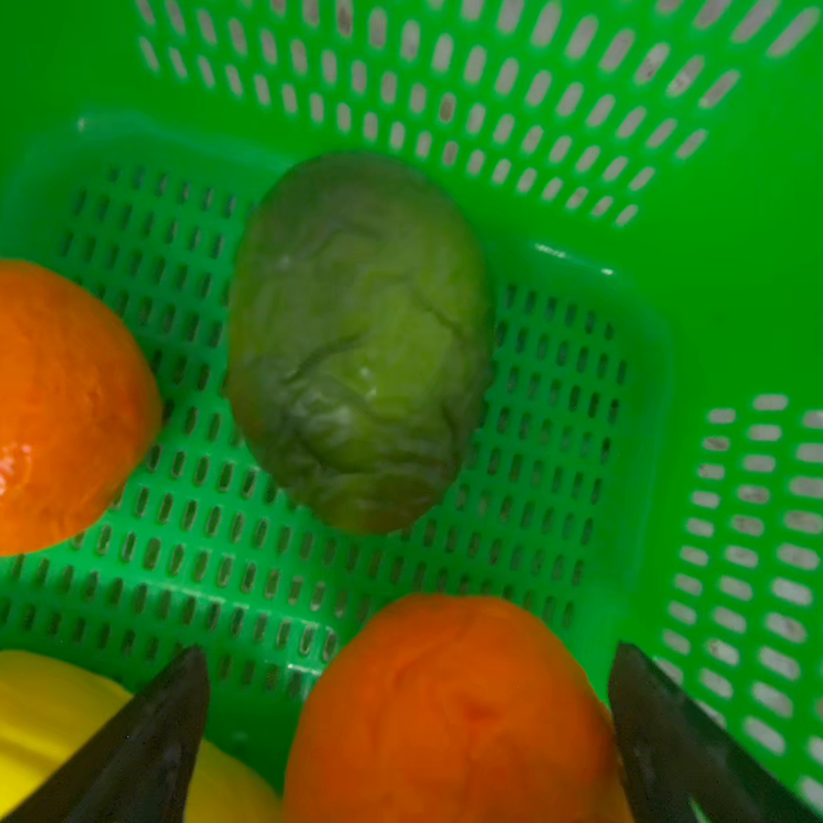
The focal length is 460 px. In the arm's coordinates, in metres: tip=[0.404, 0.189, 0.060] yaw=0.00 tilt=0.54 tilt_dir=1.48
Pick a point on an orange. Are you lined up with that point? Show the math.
Orange: at (459, 718)
Where the gripper would land: (404, 671)
Gap right in the image: about 0.008 m
Gap up in the image: about 0.001 m
Image right, in the arm's axes = (cos(yaw), sin(yaw)) = (cos(0.00), sin(0.00)) = (1.000, 0.000)
Image up, in the arm's axes = (-sin(yaw), cos(yaw)) = (0.000, 1.000)
Move = gap right * image right + gap up * image up = 0.008 * (1.000, 0.000) + 0.001 * (0.000, 1.000) = (0.008, 0.001) m
Goal = tip + move = (0.404, 0.189) + (0.008, 0.001) = (0.412, 0.190) m
Distance to move = sqrt(0.008^2 + 0.001^2) = 0.008 m
Lined up (within 0.02 m)? 0.008 < 0.02, so yes
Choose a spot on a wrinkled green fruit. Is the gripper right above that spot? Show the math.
Wrinkled green fruit: at (359, 341)
Where the gripper would land: (404, 671)
Gap right in the image: about -0.008 m
Gap up in the image: about 0.059 m
Image right, in the arm's axes = (cos(yaw), sin(yaw)) = (cos(0.00), sin(0.00)) = (1.000, 0.000)
Image up, in the arm's axes = (-sin(yaw), cos(yaw)) = (0.000, 1.000)
Move = gap right * image right + gap up * image up = -0.008 * (1.000, 0.000) + 0.059 * (0.000, 1.000) = (-0.008, 0.059) m
Goal = tip + move = (0.404, 0.189) + (-0.008, 0.059) = (0.396, 0.248) m
Distance to move = sqrt((-0.008)^2 + 0.059^2) = 0.060 m
Lined up (within 0.02 m)? 0.060 >= 0.02, so no
